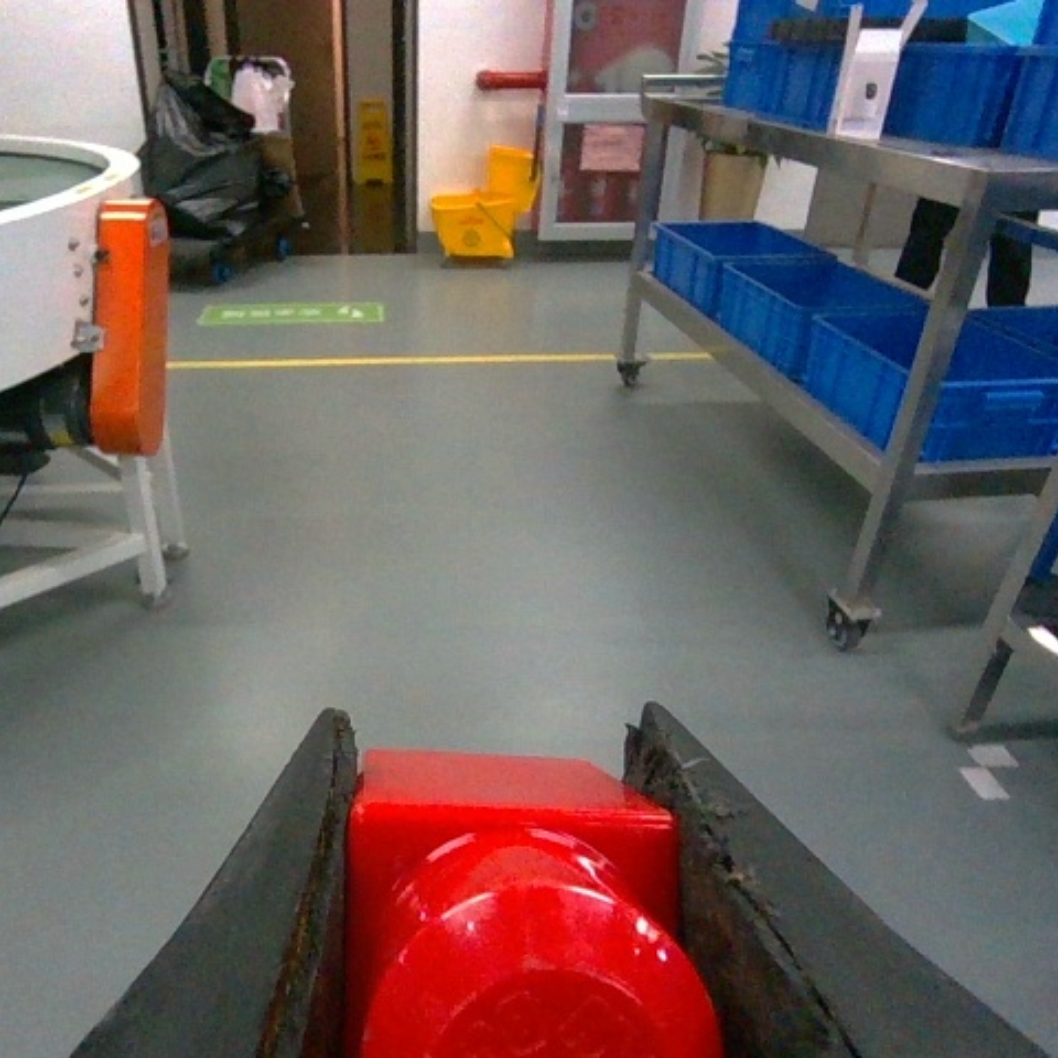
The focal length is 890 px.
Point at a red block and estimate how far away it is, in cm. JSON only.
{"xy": [521, 913], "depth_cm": 6.8}
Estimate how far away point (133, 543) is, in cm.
183.6
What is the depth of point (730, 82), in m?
2.503
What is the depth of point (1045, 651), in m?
1.367
